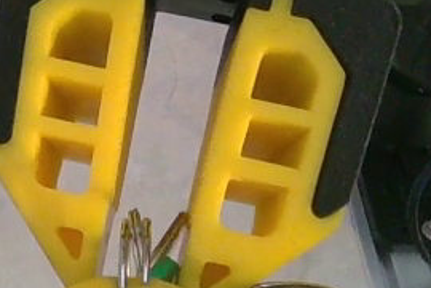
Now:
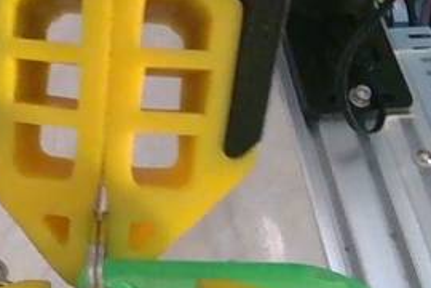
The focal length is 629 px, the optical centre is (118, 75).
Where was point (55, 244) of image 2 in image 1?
moved
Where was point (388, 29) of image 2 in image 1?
out of view
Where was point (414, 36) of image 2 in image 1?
out of view
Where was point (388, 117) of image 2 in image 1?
out of view
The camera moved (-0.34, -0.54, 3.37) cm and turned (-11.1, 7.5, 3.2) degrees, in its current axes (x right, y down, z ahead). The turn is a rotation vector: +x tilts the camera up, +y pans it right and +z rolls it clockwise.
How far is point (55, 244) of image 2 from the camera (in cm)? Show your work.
In image 1: it moved, so can't triangulate
Depth ≈ 10.6 cm
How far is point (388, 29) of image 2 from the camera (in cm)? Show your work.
In image 1: out of view, so can't triangulate
Depth ≈ 43.5 cm
